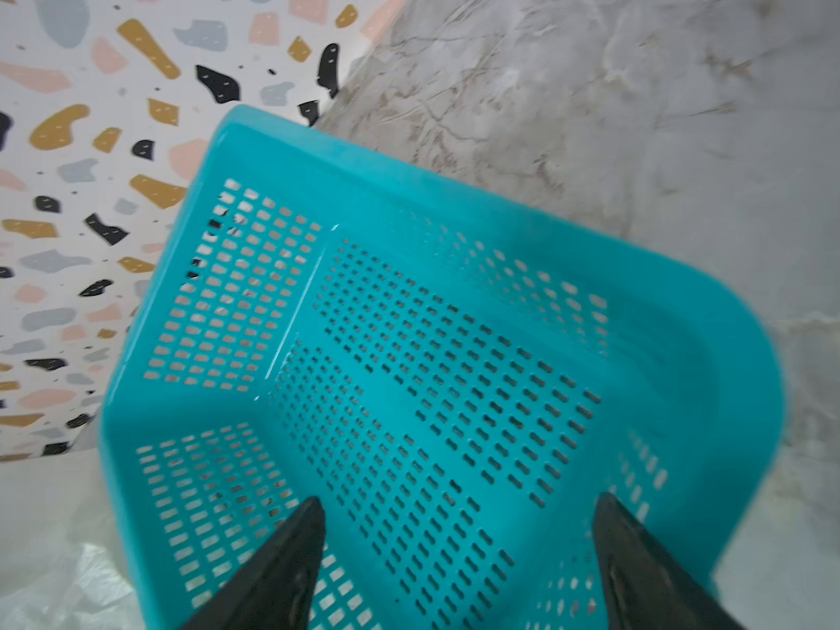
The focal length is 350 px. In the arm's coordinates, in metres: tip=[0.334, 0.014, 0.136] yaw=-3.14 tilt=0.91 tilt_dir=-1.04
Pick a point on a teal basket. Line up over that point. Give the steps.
Teal basket: at (395, 346)
Going straight down, the gripper lands at: (575, 465)
Error right in the image ≈ -0.130 m
Error up in the image ≈ 0.074 m
Image right, in the arm's axes = (cos(yaw), sin(yaw)) = (cos(-3.14), sin(-3.14)) = (-1.000, -0.002)
Image up, in the arm's axes = (-sin(yaw), cos(yaw)) = (0.002, -1.000)
Move = error right * image right + error up * image up = -0.130 * (-1.000, -0.002) + 0.074 * (0.002, -1.000) = (0.130, -0.074) m
New position = tip + move = (0.334, 0.014) + (0.130, -0.074) = (0.464, -0.060) m
Distance to move = sqrt(0.130^2 + (-0.074)^2) = 0.150 m
Lined up already (within 0.02 m)? 0.150 >= 0.02, so no
